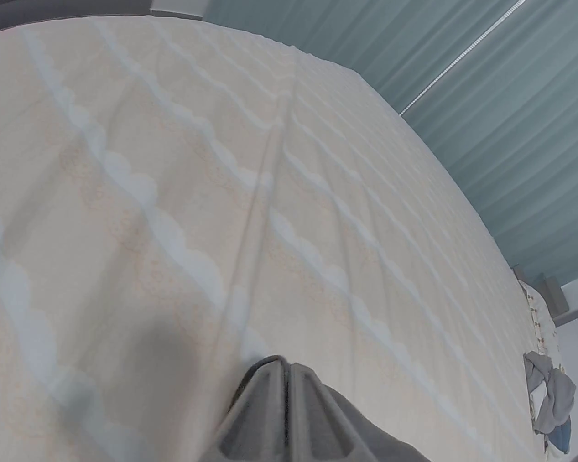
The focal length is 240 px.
the spot at pixel (x=412, y=72) or the spot at pixel (x=137, y=377) nearer camera: The spot at pixel (x=137, y=377).
the spot at pixel (x=141, y=114) or the spot at pixel (x=68, y=267) nearer camera: The spot at pixel (x=68, y=267).
the spot at pixel (x=302, y=284) or the spot at pixel (x=214, y=295) nearer camera: The spot at pixel (x=214, y=295).
the spot at pixel (x=157, y=446) depth from viewpoint: 5.9 cm.
estimated 3D distance, the spot at pixel (x=68, y=267) to the spot at pixel (x=157, y=446): 7.9 cm.
